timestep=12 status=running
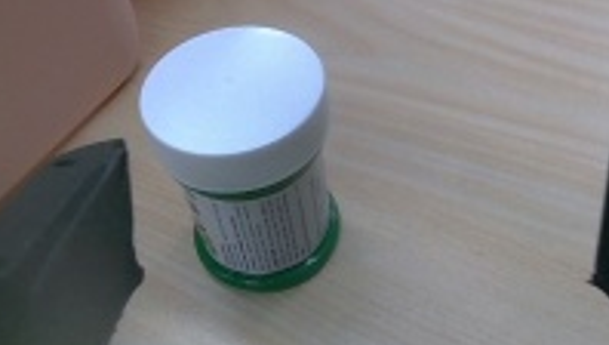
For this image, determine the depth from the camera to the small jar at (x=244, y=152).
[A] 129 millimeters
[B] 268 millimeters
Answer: [A]
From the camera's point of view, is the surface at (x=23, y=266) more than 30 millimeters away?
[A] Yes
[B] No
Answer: [A]
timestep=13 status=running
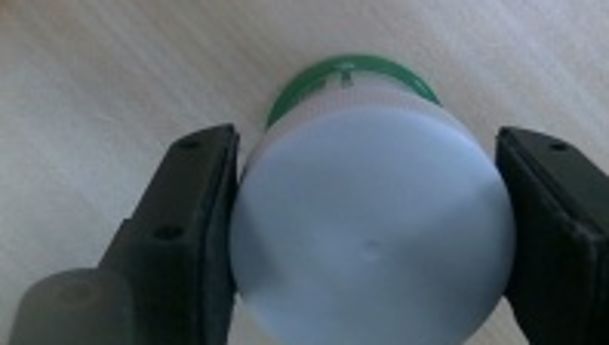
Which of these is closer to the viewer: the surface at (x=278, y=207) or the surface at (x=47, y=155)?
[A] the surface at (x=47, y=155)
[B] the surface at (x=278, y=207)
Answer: [B]
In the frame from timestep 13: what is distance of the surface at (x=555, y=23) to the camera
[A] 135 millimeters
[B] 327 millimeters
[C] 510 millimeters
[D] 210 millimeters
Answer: [A]
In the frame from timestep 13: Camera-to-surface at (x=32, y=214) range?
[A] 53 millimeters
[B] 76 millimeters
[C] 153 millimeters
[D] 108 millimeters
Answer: [C]
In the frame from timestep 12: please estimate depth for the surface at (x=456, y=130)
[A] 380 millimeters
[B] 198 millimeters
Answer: [B]
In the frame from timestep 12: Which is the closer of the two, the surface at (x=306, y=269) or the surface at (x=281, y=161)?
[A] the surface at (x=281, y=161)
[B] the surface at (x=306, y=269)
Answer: [A]
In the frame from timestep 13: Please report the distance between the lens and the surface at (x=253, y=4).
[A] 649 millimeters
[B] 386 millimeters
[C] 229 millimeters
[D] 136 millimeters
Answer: [D]
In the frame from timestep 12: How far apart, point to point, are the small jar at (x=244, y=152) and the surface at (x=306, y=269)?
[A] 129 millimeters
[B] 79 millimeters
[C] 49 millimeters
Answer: [C]
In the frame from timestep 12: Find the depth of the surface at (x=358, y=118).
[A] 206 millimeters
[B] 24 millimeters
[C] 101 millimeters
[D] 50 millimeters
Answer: [A]
